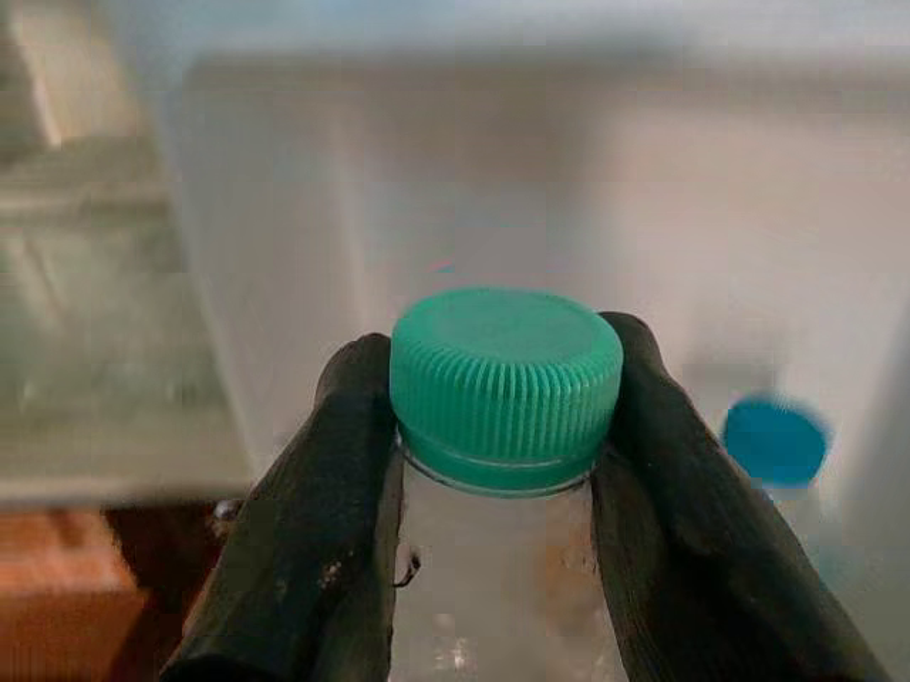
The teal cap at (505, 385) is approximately 2.9 centimeters in width.
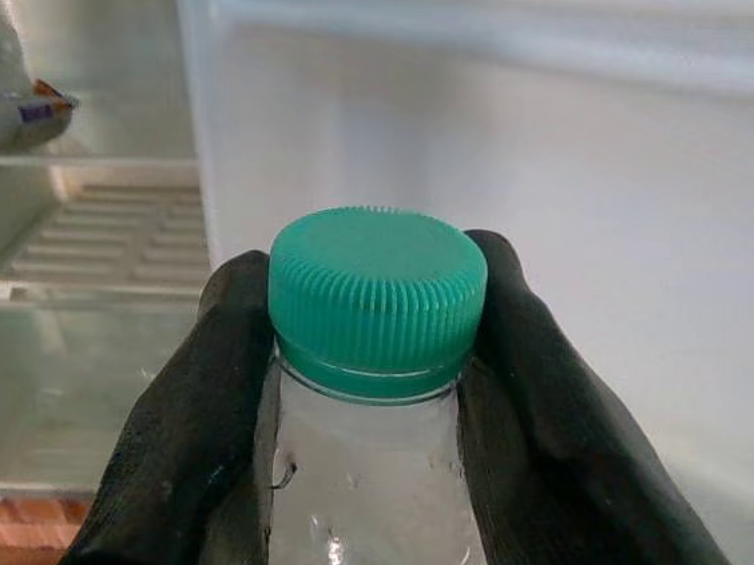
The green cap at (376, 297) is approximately 2.9 centimeters in width.
